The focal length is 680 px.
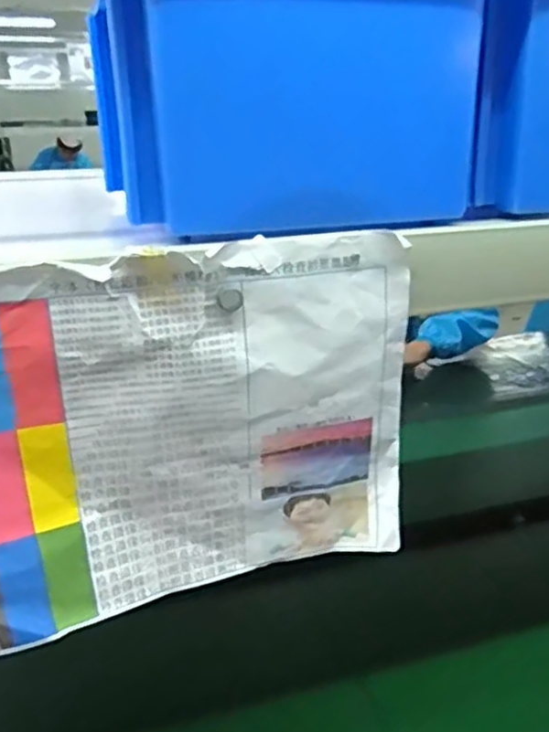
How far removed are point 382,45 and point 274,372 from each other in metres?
0.192

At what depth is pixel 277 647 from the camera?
2.482 feet

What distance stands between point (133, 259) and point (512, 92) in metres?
0.243

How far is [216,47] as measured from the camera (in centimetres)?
35.5

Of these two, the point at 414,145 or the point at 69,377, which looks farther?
the point at 414,145

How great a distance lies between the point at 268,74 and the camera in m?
0.377

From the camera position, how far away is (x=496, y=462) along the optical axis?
4.305 feet

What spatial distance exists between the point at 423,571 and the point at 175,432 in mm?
615

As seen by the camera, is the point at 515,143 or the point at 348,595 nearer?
the point at 515,143

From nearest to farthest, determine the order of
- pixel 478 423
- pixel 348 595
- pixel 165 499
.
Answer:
pixel 165 499 → pixel 348 595 → pixel 478 423

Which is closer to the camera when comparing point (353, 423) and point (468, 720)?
point (353, 423)

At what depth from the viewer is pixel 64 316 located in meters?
0.350

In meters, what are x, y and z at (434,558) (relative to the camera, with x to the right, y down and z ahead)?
(0.219, 0.265, 0.922)

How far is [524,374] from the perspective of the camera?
4.896ft

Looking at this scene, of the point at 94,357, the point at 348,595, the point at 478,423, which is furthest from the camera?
the point at 478,423

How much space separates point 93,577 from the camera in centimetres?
39.3

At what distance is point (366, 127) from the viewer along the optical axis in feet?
1.335

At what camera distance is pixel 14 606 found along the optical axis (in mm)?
368

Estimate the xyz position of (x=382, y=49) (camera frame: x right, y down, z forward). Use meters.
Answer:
(0.061, -0.176, 0.381)

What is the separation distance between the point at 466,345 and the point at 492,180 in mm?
1187

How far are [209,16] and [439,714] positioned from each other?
24.09 inches

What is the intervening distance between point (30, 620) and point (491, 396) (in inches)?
50.46

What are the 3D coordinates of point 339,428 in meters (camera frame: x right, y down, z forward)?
(0.040, 0.039, 0.422)
